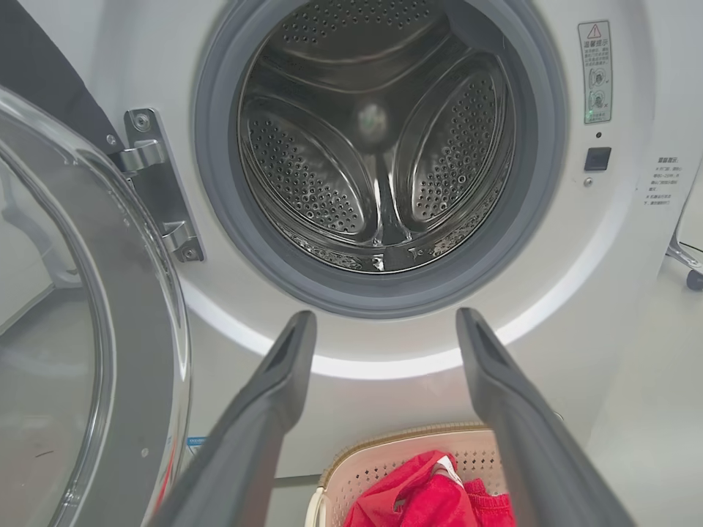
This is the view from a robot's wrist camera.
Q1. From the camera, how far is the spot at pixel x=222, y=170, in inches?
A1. Roughly 12 in from the viewpoint.

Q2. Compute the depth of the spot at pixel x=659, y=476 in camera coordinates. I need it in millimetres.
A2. That's 469 mm.

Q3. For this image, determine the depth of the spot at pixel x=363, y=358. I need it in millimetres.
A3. It's roughly 416 mm from the lens.

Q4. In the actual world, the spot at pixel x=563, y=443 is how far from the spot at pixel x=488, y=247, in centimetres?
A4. Straight line: 31 cm.

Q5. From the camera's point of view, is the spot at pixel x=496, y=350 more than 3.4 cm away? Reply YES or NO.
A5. YES.

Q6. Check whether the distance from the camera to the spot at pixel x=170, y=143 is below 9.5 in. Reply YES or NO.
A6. NO.

